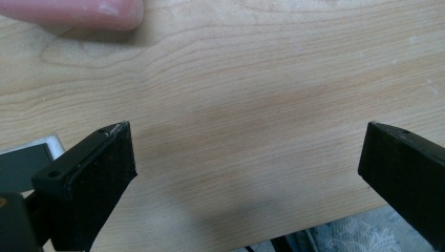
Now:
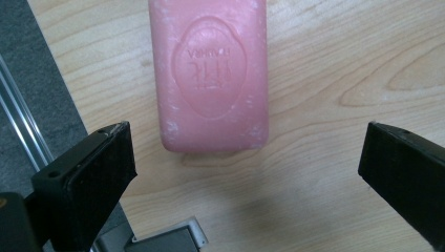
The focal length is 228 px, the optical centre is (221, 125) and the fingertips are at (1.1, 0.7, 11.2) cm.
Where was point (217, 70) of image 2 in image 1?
out of view
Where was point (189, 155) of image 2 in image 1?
[50, 48]
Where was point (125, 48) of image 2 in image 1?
out of view
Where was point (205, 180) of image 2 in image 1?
[70, 84]
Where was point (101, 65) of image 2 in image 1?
out of view
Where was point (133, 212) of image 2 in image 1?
out of view
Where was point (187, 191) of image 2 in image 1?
[46, 98]
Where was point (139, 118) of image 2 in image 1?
out of view
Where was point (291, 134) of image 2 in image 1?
[182, 36]
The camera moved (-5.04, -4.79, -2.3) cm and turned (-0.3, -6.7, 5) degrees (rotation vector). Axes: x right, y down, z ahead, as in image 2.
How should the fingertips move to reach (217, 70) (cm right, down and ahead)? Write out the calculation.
Same point in image 1: out of view, so can't triangulate
Depth by eye ≈ 9.9 cm
Right of the camera = (x - centre x) · depth / focal length = (217 - 221) · 9.9 / 228 = -0.2 cm
Down from the camera = (y - centre y) · depth / focal length = (70 - 125) · 9.9 / 228 = -2.4 cm
From the fingertips = (right, down, depth) - fingertips = (-0.2, -2.4, 9.9) - (1.1, 0.7, 11.2) = (-1.3, -3.1, -1.3) cm
Is that point where the fingertips would close? no
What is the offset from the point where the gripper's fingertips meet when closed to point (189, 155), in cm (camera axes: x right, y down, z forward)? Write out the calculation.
Same point in image 1: (50, 48)
Lens distortion: small
Corrected for the turn = (50, 48) rotated by (0.3, 6.7, -5) degrees = (83, 66)
Disparity in x = 83 - 189 = -106 px
Pixels from centre = 83 - 221 = -138 px
Depth = (focal length · move right - pixels from centre · move ahead) / disparity = (228 · (-5.04) - (-138) · (-2.3)) / (-106) = (-1149.12 - 317.4) / (-106) = -1466.52 / (-106) = 13.8 cm
Right of the camera = (x - centre x) · depth / focal length = (189 - 221) · 13.8 / 228 = -1.9 cm
Down from the camera = (y - centre y) · depth / focal length = (155 - 125) · 13.8 / 228 = 1.8 cm
From the fingertips = (right, down, depth) - fingertips = (-1.9, 1.8, 13.8) - (1.1, 0.7, 11.2) = (-3.0, 1.1, 2.6) cm
Is that point where the fingertips would close? no
